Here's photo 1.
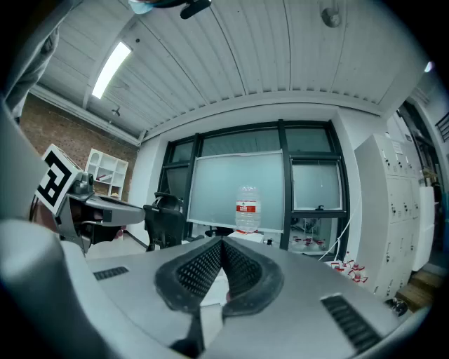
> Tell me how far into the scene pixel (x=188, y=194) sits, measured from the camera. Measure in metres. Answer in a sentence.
It's roughly 1.83 m from the lens.
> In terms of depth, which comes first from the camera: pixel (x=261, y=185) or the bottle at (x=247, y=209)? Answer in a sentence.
The closer one is the bottle at (x=247, y=209).
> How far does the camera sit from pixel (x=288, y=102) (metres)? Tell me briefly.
Roughly 1.20 m.
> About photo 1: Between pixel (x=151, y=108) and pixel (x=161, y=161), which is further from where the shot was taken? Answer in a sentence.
The farther one is pixel (x=161, y=161).
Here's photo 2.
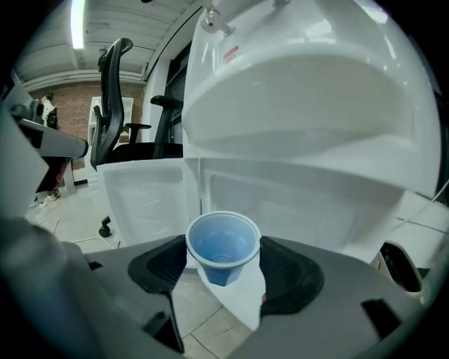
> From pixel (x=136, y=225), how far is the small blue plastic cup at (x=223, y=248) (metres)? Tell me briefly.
0.32 m or so.
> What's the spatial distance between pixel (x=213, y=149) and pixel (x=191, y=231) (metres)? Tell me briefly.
0.09 m
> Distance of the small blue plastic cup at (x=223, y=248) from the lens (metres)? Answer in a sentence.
The small blue plastic cup at (x=223, y=248) sits about 0.10 m away.
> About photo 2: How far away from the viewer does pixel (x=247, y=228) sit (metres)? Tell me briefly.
About 0.10 m.
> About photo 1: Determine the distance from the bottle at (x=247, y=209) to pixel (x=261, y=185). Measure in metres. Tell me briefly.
Approximately 0.73 m.
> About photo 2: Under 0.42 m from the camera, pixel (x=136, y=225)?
yes
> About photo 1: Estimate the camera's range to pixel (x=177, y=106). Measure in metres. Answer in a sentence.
I'd say 1.60 m.
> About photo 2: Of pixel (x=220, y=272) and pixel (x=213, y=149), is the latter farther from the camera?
yes
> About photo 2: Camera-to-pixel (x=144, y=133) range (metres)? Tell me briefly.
1.73 m from the camera.
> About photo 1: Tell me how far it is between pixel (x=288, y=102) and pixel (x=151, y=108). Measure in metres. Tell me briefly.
Looks like 2.42 m.
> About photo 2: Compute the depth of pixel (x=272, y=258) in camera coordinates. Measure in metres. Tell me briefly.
About 0.06 m from the camera.
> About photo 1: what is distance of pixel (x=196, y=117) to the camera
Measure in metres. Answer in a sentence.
It's about 1.70 m away.
